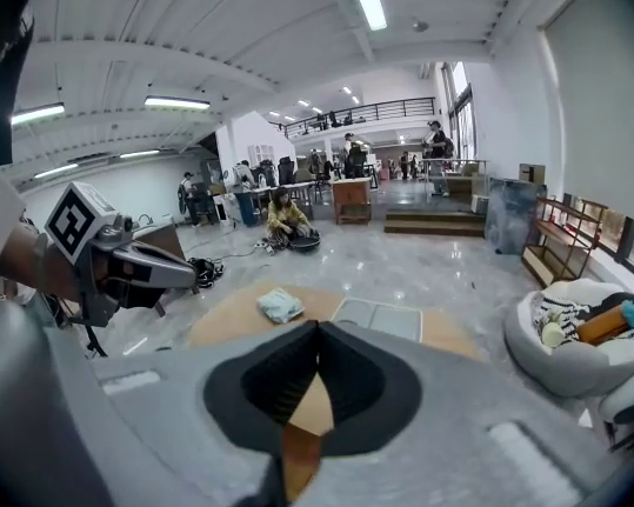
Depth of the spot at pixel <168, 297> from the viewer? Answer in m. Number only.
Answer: 1.65
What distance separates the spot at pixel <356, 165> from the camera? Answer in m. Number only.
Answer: 3.17
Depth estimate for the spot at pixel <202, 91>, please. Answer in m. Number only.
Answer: 2.17
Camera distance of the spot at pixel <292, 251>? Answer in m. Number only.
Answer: 2.44
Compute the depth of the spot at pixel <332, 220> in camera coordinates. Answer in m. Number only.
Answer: 3.56
